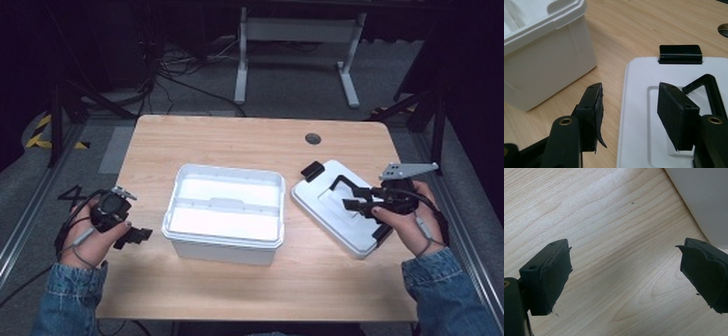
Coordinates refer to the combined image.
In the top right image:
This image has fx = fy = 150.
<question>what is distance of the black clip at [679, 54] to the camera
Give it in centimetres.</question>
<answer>24.1 cm</answer>
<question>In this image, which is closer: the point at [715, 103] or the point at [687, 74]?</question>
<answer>the point at [715, 103]</answer>
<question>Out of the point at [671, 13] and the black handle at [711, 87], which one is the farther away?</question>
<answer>the point at [671, 13]</answer>
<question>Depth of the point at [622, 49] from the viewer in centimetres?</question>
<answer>31.3 cm</answer>
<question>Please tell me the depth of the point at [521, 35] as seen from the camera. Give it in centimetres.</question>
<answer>16.3 cm</answer>
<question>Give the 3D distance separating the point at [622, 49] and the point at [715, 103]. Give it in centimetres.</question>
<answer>20.0 cm</answer>
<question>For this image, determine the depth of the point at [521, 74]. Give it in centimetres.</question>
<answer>19.8 cm</answer>
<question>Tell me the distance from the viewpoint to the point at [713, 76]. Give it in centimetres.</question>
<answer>18.0 cm</answer>
